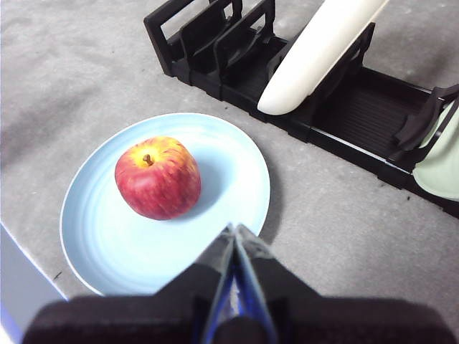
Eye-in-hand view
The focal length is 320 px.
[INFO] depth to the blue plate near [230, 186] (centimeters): 32.4
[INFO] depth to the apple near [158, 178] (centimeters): 26.2
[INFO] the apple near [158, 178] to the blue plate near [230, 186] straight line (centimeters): 8.6
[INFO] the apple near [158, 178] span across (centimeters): 6.9
